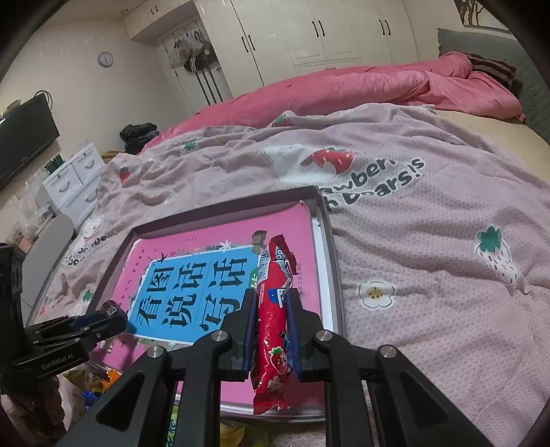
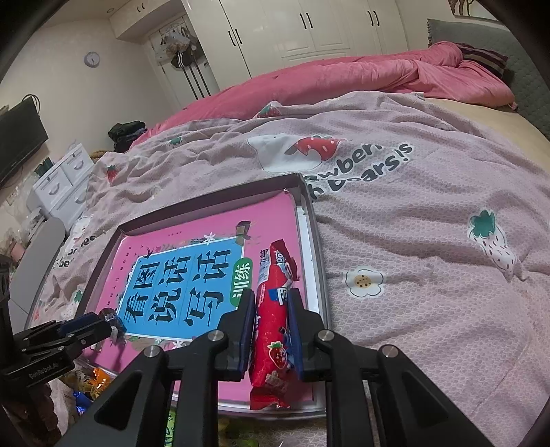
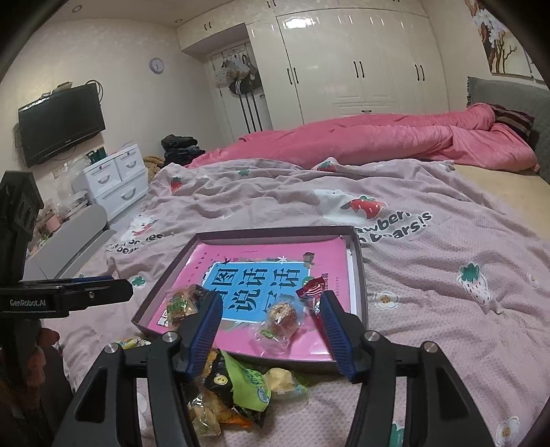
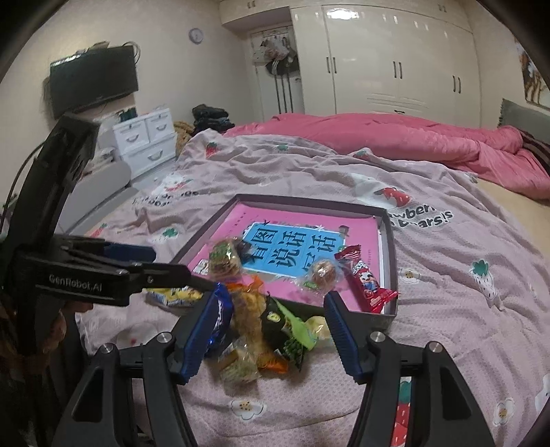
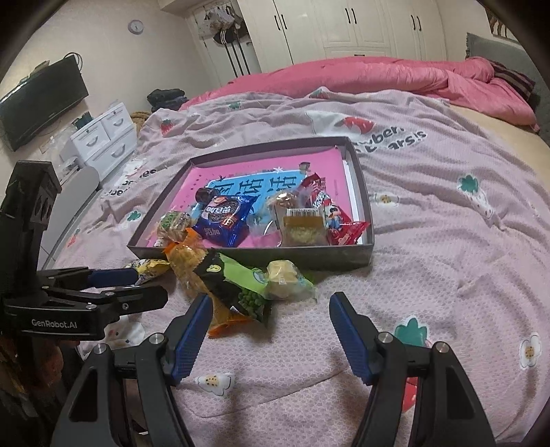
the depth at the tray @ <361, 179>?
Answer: 22.7 centimetres
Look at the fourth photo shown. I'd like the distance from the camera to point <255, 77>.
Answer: 264.5 centimetres
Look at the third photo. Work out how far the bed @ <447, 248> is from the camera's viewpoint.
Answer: 23.2 centimetres
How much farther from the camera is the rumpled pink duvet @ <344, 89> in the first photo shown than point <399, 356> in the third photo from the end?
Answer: 42.5 centimetres
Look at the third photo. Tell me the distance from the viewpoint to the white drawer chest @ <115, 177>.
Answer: 114.9 centimetres
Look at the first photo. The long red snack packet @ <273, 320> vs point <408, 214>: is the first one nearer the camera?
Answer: Yes
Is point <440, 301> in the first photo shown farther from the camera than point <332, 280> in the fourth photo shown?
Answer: No
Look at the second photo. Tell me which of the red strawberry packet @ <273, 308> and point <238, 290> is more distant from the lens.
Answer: Point <238, 290>
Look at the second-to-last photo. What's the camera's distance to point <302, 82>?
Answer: 204.3 centimetres
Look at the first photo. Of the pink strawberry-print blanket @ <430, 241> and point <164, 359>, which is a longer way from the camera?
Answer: The pink strawberry-print blanket @ <430, 241>
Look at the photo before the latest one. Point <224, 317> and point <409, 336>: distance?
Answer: 19.8 centimetres
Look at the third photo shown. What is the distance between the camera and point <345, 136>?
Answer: 66.7 centimetres
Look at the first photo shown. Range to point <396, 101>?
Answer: 50.8 centimetres
